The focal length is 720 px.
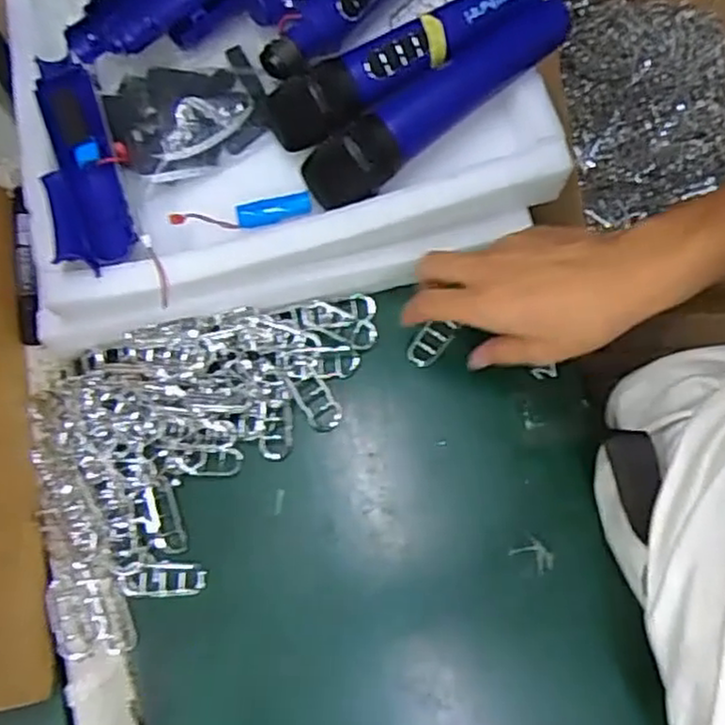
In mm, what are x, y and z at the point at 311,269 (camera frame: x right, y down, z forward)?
(-35, -64, 494)

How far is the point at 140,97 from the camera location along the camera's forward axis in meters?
0.509

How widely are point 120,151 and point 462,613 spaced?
38.2 centimetres

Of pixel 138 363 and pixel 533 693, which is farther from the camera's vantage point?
pixel 138 363

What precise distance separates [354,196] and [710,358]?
0.239 metres

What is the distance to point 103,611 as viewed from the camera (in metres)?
0.470

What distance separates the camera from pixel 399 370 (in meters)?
0.516

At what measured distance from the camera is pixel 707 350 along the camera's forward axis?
42.7cm

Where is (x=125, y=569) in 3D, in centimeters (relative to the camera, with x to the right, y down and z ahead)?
(-15.8, 13.8, 47.6)

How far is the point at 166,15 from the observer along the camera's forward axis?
0.512 metres

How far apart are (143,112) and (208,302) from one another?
0.147 meters

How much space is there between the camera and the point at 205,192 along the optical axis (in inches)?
19.39

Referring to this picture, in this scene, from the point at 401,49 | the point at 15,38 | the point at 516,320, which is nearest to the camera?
the point at 516,320

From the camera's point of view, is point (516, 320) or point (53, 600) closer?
point (516, 320)

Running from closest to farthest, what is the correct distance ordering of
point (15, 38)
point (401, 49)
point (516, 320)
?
point (516, 320)
point (401, 49)
point (15, 38)

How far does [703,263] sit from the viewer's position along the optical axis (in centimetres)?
38.3

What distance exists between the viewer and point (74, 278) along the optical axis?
0.455 metres

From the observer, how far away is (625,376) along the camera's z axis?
475 mm

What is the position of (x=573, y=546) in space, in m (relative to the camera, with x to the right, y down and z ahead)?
(0.138, 0.120, 0.469)

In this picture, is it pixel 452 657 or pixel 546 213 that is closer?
pixel 452 657

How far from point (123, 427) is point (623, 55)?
33.33 inches

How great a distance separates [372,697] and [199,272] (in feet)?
0.952

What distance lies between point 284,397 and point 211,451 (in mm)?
62
